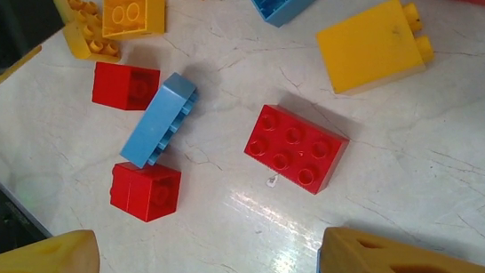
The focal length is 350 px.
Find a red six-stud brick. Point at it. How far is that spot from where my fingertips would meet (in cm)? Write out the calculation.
Where the fingertips would meet: at (208, 248), depth ≈ 9.3 cm
Red six-stud brick: at (296, 149), depth ≈ 19.0 cm
Ahead = object depth − fingertip depth = 19.0 − 9.3 = 9.7 cm
Right of the fingertips ≈ 4.9 cm
Down from the fingertips ≈ -1.7 cm
Total distance = √(ahead² + right² + down²) = √(9.7² + 4.9² + (-1.7)²) = 11.0 cm
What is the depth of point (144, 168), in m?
0.255
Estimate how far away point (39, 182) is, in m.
0.372
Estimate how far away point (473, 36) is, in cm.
16.0
